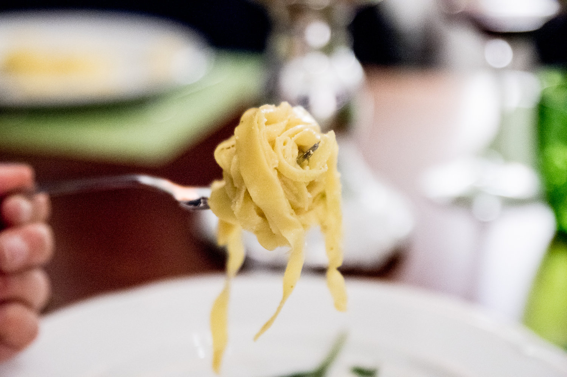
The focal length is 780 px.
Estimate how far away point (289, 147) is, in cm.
32.3
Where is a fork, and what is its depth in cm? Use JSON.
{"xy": [148, 182], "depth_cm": 36.1}
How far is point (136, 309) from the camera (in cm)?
39.3
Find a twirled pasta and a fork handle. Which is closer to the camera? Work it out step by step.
Twirled pasta: at (276, 200), depth ≈ 31.5 cm
Fork handle: at (89, 184), depth ≈ 35.5 cm
Depths: 31.5 < 35.5
Answer: twirled pasta
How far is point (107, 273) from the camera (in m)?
0.454
